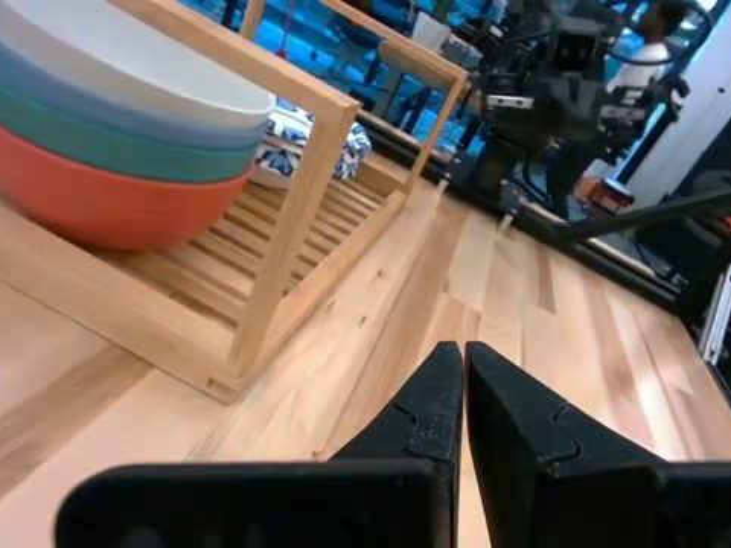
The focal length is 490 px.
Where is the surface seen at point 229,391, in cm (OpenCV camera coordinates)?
(-7.5, 6.6, 28.2)

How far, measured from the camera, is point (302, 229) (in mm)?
233

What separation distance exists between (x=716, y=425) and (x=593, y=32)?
455mm

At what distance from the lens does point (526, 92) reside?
0.556 meters

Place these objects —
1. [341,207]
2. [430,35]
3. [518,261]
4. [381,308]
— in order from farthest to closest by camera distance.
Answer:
[430,35] → [518,261] → [341,207] → [381,308]

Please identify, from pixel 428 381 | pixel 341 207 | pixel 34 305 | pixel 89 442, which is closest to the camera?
pixel 428 381

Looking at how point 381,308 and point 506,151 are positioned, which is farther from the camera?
point 506,151

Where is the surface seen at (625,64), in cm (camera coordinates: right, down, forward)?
(30.3, -24.5, 54.4)

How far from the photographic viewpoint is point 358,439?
6.3 centimetres

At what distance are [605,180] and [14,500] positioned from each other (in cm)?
559.4

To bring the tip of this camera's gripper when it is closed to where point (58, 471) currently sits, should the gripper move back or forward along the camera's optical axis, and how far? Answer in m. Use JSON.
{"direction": "forward", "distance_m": 0.116}

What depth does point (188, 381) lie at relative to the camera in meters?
0.285

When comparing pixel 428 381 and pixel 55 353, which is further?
pixel 55 353

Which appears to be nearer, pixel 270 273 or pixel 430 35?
pixel 270 273

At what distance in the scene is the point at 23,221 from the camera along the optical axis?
30.0cm

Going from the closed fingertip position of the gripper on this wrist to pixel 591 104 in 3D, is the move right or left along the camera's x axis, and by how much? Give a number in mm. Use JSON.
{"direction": "right", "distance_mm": 229}

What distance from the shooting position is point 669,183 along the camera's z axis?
15.045 feet

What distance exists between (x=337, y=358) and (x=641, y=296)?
0.586 metres

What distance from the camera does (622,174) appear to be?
4.878 metres

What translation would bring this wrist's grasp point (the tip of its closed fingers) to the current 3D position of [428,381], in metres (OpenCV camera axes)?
(-0.011, -0.002, -0.026)

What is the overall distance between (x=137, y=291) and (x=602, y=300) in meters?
0.569

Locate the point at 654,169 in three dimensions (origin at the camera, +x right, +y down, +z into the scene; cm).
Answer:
(291.2, -105.5, 467.8)

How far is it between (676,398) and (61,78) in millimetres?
579

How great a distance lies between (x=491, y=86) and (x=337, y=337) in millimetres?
387

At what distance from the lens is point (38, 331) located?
27.9 centimetres

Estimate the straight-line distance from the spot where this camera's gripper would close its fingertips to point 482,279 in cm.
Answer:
44.5

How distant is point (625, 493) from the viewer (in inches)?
1.48
